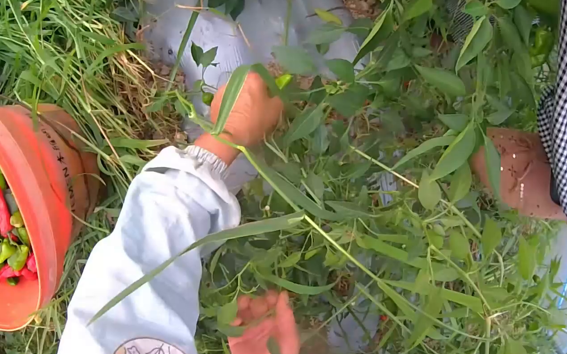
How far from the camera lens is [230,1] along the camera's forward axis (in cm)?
41.3

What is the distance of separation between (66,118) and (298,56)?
39.4 cm

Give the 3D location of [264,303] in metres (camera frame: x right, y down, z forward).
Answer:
(-0.020, 0.139, 0.282)

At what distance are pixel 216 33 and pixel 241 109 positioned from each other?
268mm

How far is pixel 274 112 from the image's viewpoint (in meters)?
0.316

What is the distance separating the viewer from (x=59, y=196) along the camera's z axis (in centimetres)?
24.8

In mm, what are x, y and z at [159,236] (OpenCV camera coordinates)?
(-99, 46, 200)

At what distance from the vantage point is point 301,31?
49.8 cm

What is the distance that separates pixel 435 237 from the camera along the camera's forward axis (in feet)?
0.713

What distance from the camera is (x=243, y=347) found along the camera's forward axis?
27.7cm

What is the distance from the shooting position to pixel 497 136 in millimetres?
218

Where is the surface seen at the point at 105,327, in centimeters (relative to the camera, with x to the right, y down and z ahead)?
(-11.9, 9.8, 13.4)

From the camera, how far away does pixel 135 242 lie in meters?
0.185

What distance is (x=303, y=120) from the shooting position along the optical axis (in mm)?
236
